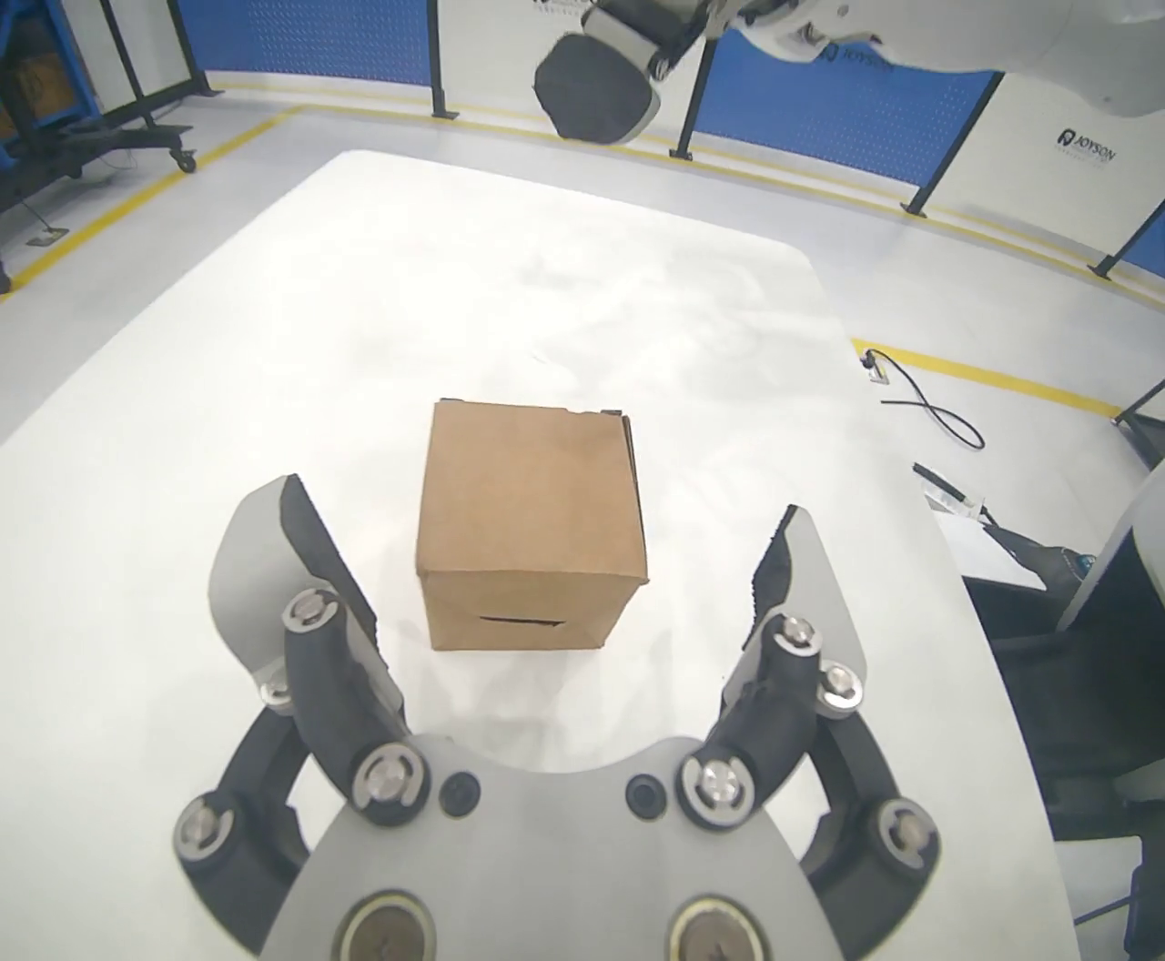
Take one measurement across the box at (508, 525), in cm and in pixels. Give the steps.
Real size ≈ 7.5 cm
Edge pixels: (420, 525), (642, 525)
Size in pixels = 642 - 420 = 222 px
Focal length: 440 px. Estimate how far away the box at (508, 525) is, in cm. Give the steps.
Depth = focal length · real size / size in pixels = 440 · 7.5 / 222 = 14.9 cm
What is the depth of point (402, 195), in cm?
46.4
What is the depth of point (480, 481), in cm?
15.5
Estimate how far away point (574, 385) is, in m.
0.323
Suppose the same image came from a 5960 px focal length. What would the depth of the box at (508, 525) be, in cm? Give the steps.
Depth = focal length · real size / size in pixels = 5960 · 7.5 / 222 = 201.4 cm
